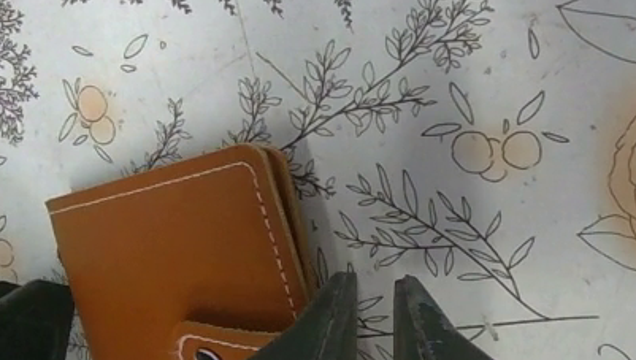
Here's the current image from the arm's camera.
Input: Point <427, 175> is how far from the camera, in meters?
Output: It's 0.152 m away.
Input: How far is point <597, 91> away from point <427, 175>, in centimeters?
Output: They're about 4.0 cm apart.
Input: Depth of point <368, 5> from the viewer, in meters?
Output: 0.152 m.
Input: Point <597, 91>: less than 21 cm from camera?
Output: yes
